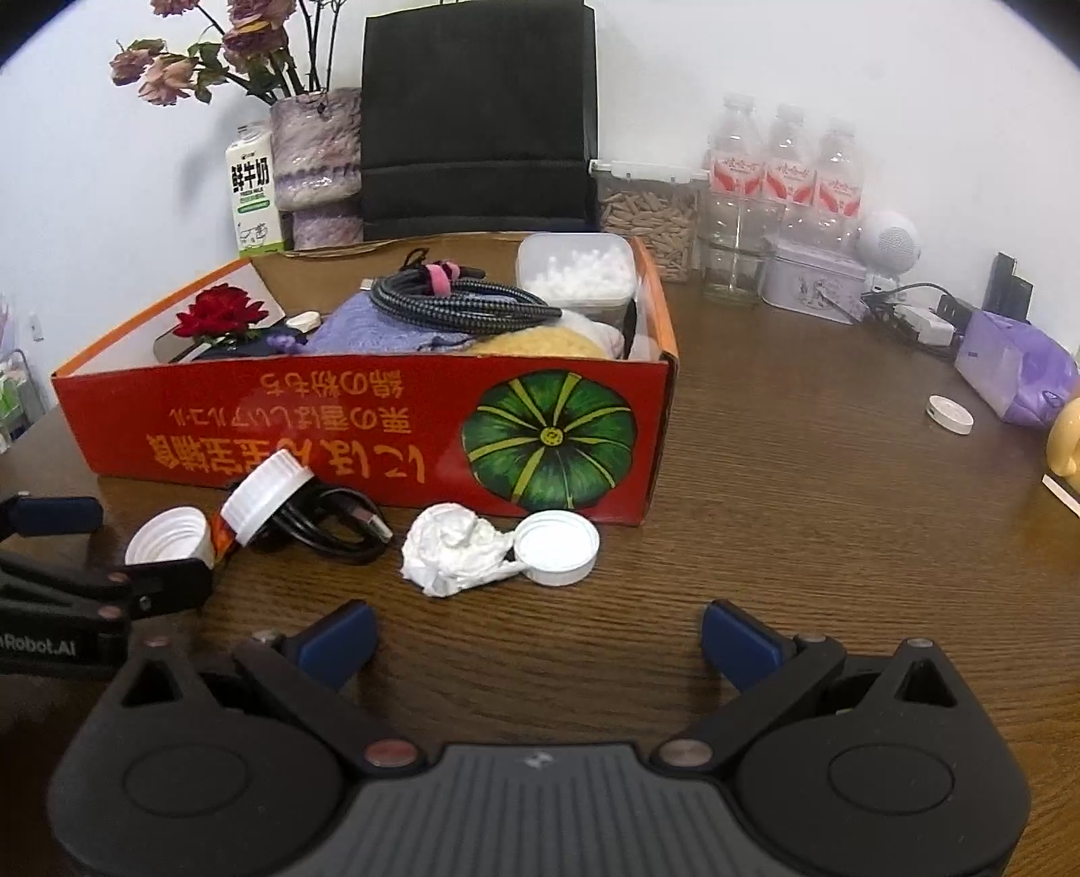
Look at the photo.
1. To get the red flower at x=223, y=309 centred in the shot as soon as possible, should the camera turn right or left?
Left
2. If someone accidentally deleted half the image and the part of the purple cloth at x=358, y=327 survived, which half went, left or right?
Right
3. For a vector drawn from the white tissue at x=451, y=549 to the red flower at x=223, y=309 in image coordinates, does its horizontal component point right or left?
Left
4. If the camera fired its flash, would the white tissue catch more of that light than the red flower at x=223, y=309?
Yes
